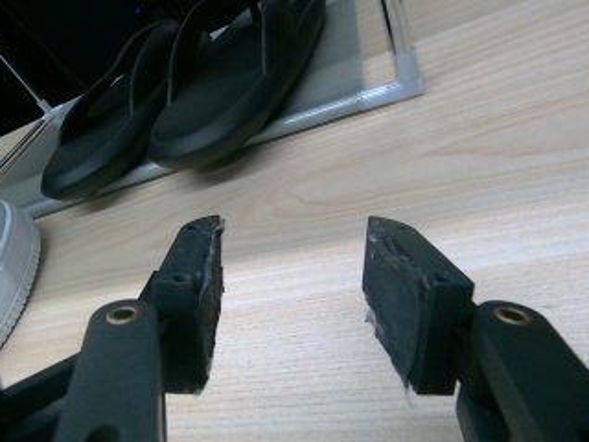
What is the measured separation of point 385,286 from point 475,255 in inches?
2.99

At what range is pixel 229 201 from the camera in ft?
0.765

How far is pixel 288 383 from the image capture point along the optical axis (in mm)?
143

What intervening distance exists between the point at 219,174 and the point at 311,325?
13.6 cm

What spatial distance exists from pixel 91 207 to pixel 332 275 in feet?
0.728

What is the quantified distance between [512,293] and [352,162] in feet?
0.337

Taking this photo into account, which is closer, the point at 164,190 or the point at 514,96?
the point at 514,96

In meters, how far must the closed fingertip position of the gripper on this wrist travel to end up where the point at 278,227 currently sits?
0.089

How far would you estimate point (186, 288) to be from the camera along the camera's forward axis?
0.232 feet

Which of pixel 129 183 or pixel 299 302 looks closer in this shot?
pixel 299 302

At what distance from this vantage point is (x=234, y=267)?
19.4cm

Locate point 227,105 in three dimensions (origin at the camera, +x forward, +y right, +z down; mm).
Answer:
(233, -40, -68)

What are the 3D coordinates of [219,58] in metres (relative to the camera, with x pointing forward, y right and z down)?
(0.312, -0.059, -0.129)

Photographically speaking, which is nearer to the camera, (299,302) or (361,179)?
(299,302)

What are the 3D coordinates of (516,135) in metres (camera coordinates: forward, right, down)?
(0.182, 0.096, -0.037)

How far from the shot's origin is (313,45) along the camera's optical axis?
330mm

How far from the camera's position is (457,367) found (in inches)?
2.91

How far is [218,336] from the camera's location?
0.169 meters

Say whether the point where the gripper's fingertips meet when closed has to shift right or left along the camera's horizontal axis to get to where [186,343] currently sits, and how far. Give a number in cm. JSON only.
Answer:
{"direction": "left", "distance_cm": 1.9}

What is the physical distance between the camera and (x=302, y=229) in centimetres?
19.3

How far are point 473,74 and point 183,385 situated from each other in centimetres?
22.0

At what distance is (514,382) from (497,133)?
0.515ft

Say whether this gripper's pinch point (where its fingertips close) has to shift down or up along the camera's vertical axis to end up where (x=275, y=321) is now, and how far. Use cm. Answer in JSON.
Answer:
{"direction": "down", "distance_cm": 3.5}

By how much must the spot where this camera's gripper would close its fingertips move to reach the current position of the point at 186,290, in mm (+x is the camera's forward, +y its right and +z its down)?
(-42, -18, 6)

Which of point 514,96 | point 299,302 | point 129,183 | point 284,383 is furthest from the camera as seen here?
point 129,183

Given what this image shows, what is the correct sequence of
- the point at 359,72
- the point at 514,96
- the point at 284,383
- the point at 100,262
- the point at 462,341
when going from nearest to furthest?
the point at 462,341 < the point at 284,383 < the point at 514,96 < the point at 100,262 < the point at 359,72

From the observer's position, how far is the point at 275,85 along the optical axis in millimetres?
250
